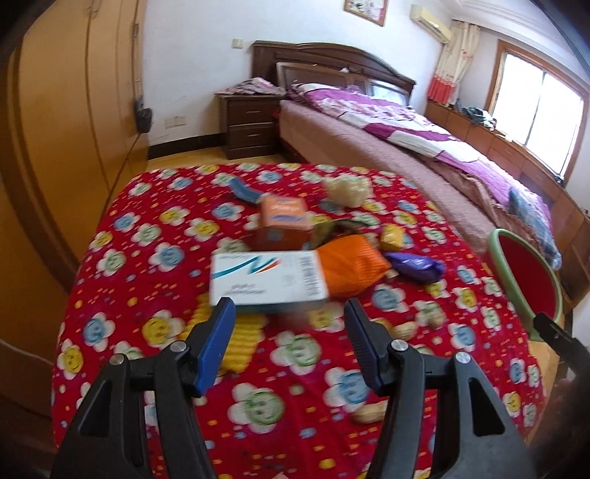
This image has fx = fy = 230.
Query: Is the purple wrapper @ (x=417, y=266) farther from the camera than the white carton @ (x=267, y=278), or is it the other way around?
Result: the purple wrapper
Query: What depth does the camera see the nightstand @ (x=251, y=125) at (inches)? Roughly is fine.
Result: about 60 in
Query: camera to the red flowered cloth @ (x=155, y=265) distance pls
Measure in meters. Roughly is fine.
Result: about 0.21 m
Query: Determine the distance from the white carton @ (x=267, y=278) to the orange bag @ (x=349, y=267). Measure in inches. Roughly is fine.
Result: about 3 in
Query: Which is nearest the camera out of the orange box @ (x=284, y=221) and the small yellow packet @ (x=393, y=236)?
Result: the orange box
